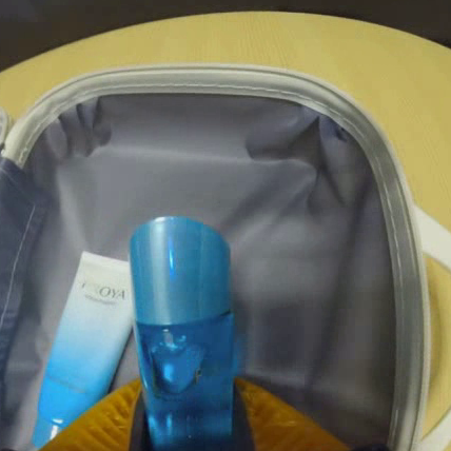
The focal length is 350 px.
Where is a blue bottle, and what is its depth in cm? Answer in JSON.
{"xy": [183, 360], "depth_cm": 10.9}
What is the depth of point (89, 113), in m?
0.209
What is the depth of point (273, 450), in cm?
8.6
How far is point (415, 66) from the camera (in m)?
0.268
